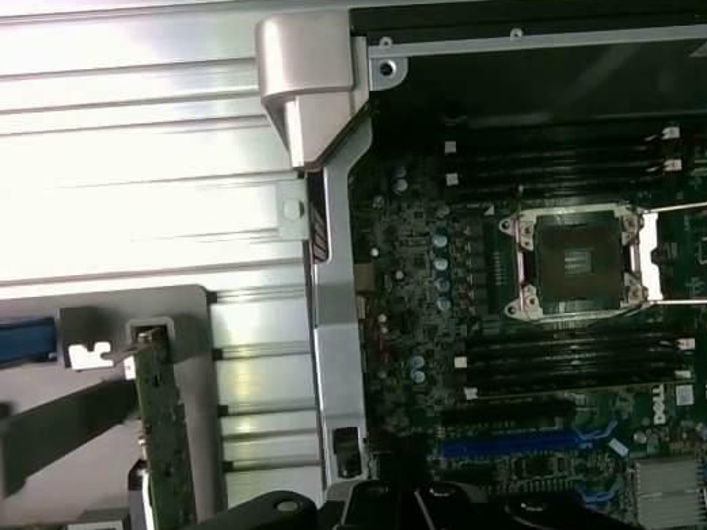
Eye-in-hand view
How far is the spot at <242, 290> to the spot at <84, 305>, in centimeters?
10.8
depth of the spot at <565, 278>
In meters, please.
0.347
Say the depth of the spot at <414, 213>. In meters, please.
0.350
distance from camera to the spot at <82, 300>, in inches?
14.5
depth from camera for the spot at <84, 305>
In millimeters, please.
368
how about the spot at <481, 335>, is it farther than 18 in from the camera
no
